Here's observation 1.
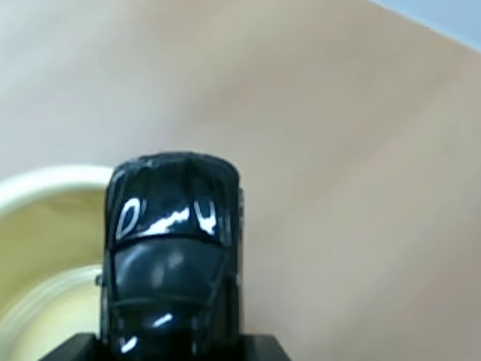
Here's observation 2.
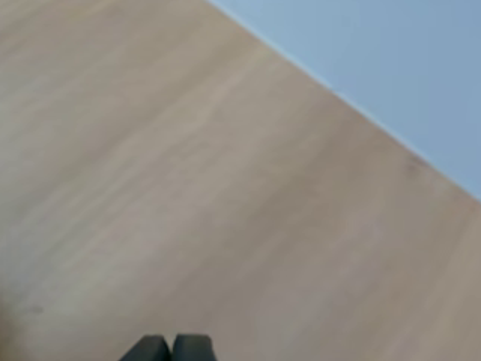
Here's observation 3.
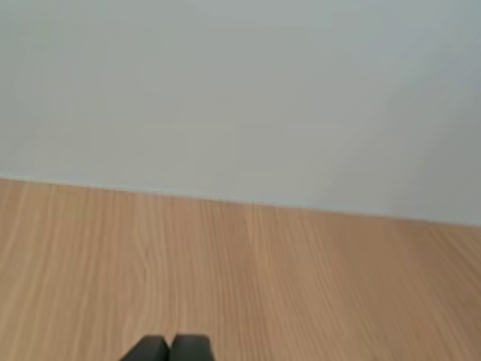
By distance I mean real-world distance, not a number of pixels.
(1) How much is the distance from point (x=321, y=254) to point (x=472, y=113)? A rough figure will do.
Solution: 16 cm
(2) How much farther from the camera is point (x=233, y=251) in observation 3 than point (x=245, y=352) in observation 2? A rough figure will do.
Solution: 12 cm
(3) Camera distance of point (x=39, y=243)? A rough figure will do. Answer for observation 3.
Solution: 37 cm
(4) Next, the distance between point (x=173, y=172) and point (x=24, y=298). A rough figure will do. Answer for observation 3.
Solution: 16 cm
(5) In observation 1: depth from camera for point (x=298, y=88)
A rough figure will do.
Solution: 40 cm
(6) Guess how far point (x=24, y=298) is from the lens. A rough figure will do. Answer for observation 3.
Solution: 33 cm
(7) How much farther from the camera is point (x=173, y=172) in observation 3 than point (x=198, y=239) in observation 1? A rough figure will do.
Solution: 33 cm
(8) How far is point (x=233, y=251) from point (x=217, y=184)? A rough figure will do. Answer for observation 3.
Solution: 7 cm
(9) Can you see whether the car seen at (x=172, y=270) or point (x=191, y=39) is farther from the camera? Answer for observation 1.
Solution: Point (x=191, y=39)
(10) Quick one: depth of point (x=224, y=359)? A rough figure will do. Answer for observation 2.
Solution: 29 cm
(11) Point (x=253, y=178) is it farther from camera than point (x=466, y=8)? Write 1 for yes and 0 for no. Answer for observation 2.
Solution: 1
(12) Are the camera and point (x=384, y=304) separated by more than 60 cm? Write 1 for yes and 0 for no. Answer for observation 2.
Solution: 0
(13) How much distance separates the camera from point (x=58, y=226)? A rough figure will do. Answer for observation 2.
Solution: 31 cm
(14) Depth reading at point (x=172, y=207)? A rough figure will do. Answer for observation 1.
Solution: 12 cm
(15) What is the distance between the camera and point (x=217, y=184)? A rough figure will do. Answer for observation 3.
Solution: 45 cm
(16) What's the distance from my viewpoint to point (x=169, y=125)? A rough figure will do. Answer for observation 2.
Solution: 36 cm
